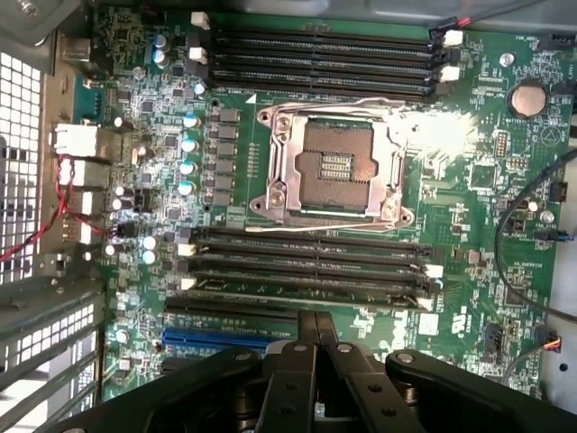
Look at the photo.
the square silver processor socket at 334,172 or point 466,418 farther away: The square silver processor socket at 334,172
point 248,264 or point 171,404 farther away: Point 248,264
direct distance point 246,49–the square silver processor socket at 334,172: 9.4 centimetres
